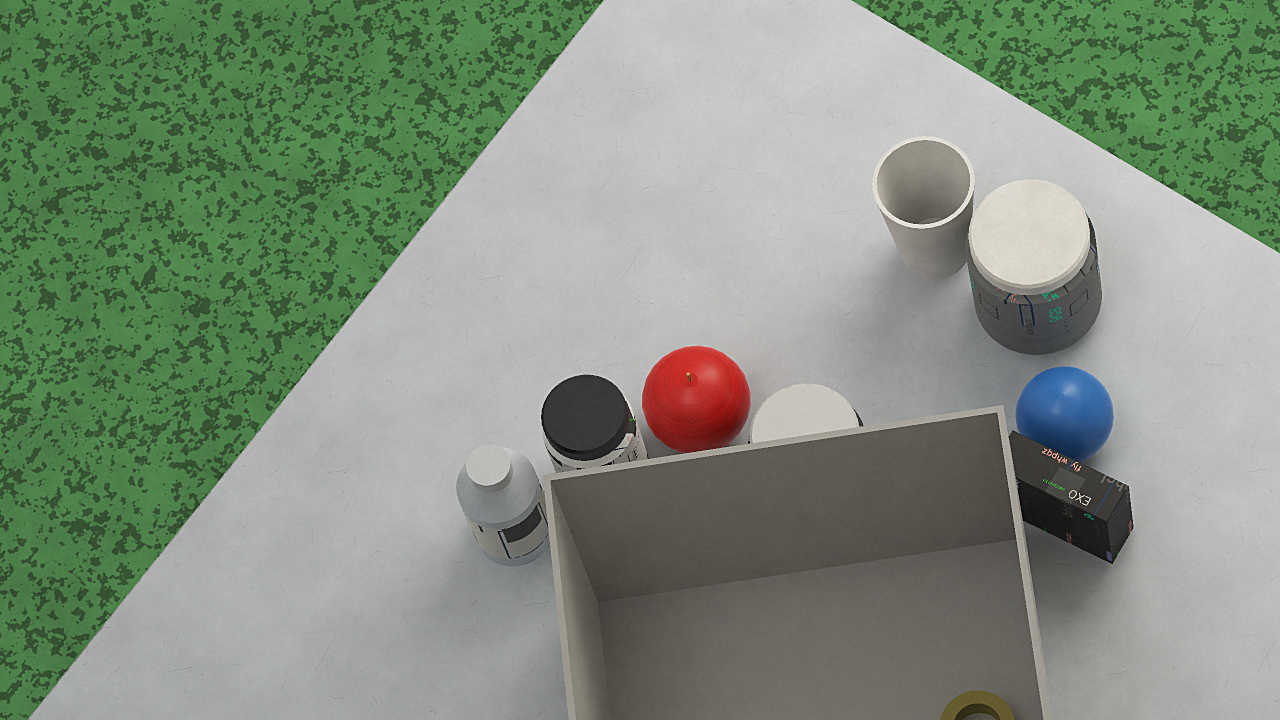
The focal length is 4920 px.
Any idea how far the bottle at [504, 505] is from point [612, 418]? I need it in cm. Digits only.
9
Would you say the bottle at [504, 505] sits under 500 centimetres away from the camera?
Yes
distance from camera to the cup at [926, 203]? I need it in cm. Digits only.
344
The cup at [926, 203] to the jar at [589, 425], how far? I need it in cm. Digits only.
31
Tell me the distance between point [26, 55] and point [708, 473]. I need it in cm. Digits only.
131
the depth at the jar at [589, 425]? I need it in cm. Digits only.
330
